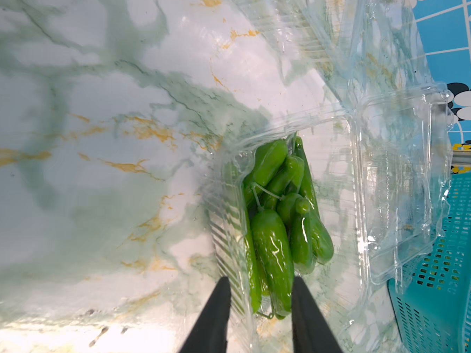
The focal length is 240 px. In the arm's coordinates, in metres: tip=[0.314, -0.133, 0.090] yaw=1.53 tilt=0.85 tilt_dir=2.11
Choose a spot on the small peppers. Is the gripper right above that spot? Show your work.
Small peppers: pixel (276, 221)
Spot straight below the gripper: (173, 237)
Offset right in the image ≈ 0.054 m
Offset up in the image ≈ 0.007 m
Image right, in the arm's axes = (cos(yaw), sin(yaw)) = (cos(1.53), sin(1.53)) = (0.041, 0.999)
Image up, in the arm's axes = (-sin(yaw), cos(yaw)) = (-0.999, 0.041)
Move = offset right × image right + offset up × image up = 0.054 × (0.041, 0.999) + 0.007 × (-0.999, 0.041) = (-0.005, 0.054) m
Target = tip + move = (0.314, -0.133) + (-0.005, 0.054) = (0.309, -0.079) m
Distance to move = √((-0.005)² + 0.054²) = 0.054 m
Lined up (within 0.02 m)? 0.054 ≥ 0.02, so no
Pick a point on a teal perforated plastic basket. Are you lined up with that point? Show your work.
Teal perforated plastic basket: pixel (454, 316)
Spot straight below the gripper: (173, 237)
Offset right in the image ≈ 0.323 m
Offset up in the image ≈ -0.152 m
Image right, in the arm's axes = (cos(yaw), sin(yaw)) = (cos(1.53), sin(1.53)) = (0.041, 0.999)
Image up, in the arm's axes = (-sin(yaw), cos(yaw)) = (-0.999, 0.041)
Move = offset right × image right + offset up × image up = 0.323 × (0.041, 0.999) + (-0.152) × (-0.999, 0.041) = (0.165, 0.316) m
Target = tip + move = (0.314, -0.133) + (0.165, 0.316) = (0.479, 0.183) m
Distance to move = √(0.165² + 0.316²) = 0.356 m
Lined up (within 0.02 m)? 0.356 ≥ 0.02, so no
